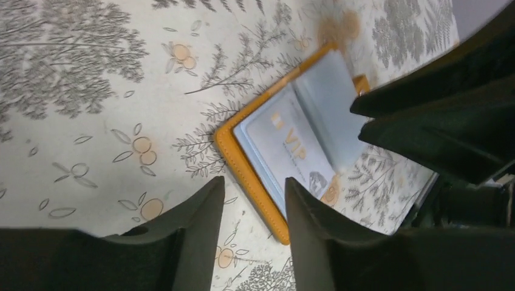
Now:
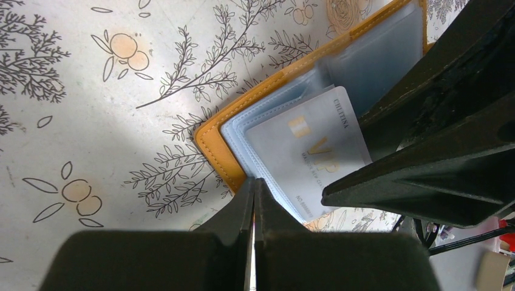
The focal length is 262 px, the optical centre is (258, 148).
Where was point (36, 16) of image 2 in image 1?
[134, 30]
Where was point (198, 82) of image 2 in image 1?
[226, 82]
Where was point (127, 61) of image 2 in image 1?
[182, 62]
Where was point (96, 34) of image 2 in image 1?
[165, 43]
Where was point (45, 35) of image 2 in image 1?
[137, 41]
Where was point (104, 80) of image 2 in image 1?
[166, 73]
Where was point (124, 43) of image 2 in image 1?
[181, 50]
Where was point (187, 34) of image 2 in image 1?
[220, 49]
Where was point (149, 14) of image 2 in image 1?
[197, 34]
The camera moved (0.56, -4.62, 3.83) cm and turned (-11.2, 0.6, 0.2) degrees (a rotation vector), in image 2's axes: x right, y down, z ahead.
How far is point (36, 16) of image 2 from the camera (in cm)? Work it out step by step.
In image 1: (134, 30)
Lens distortion: small
Without the rotation = (134, 30) rotated by (11.2, -0.6, -0.2) degrees = (115, -39)
Disparity in x = 115 − 36 = 79 px
Pixels from centre = 115 − 258 = -143 px
Depth = (focal length × move right − pixels from centre × move ahead) ÷ disparity = (262 × 0.56 − (-143) × 3.83) ÷ 79 = (146.72 − (-547.69)) ÷ 79 = 694.41 ÷ 79 = 8.8 cm
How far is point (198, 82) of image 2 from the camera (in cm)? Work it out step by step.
In image 1: (226, 82)
Lens distortion: small
Without the rotation = (226, 82) rotated by (11.2, -0.6, -0.2) degrees = (220, 24)
Disparity in y = 24 − 82 = -58 px
Pixels from centre = 24 − 148 = -124 px
Depth = (focal length × move down − pixels from centre × move ahead) ÷ disparity = (262 × (-4.62) − (-124) × 3.83) ÷ (-58) = (-1210.44 − (-474.92)) ÷ (-58) = -735.52 ÷ (-58) = 12.7 cm
